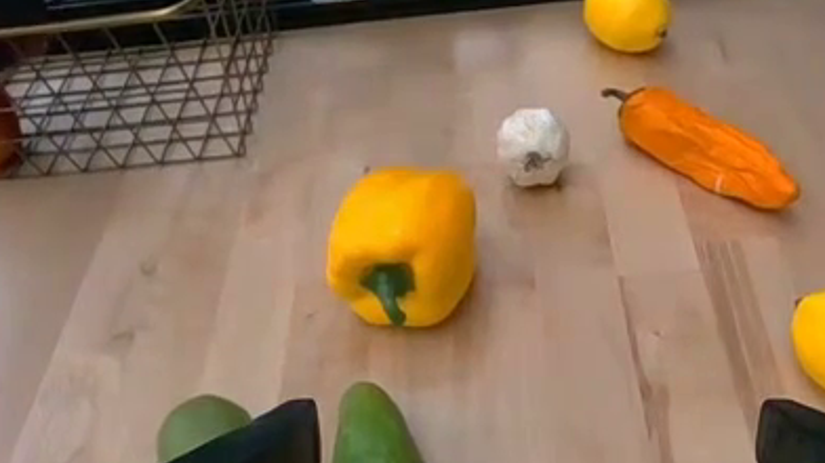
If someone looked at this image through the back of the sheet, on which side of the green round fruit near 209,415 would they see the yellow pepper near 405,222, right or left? left
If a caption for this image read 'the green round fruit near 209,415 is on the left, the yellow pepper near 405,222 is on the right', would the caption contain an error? no
